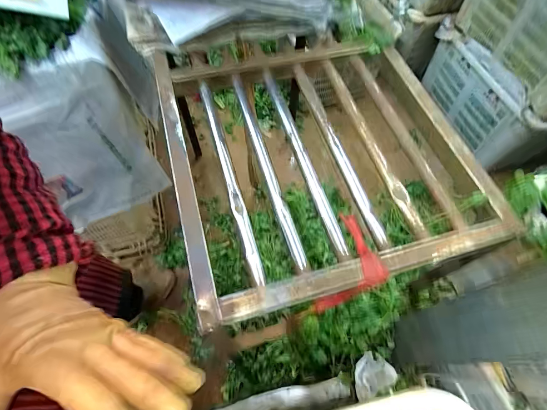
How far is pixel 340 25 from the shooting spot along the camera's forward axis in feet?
2.040

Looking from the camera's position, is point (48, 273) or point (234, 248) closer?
point (48, 273)

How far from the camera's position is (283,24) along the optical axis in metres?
0.591

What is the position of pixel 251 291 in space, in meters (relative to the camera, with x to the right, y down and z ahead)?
(-0.026, 0.104, 0.380)

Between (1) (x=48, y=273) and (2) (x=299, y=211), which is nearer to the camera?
(1) (x=48, y=273)

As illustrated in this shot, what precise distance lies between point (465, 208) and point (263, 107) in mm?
1163

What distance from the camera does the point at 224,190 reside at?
4.483 ft

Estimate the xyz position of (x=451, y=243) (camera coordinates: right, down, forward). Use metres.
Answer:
(0.237, 0.051, 0.422)

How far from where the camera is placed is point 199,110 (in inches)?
54.22

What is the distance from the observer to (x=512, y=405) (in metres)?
0.740

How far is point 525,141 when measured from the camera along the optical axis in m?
1.243

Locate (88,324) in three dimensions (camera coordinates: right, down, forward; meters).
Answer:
(-0.142, 0.092, 0.244)

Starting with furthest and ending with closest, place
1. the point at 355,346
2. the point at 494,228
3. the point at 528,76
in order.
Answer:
the point at 528,76
the point at 355,346
the point at 494,228

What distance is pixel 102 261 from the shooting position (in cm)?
67.6

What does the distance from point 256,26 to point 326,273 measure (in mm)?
486

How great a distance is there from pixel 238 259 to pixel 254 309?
85.5 cm

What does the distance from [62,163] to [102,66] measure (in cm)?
23.4

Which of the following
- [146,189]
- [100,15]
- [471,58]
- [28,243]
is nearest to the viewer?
[28,243]

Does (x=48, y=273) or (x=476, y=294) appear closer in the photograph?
(x=48, y=273)

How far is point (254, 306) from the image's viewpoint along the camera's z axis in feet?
1.222

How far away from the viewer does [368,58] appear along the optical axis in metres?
0.621

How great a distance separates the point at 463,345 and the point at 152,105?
0.775 metres

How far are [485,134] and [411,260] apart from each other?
1272 mm
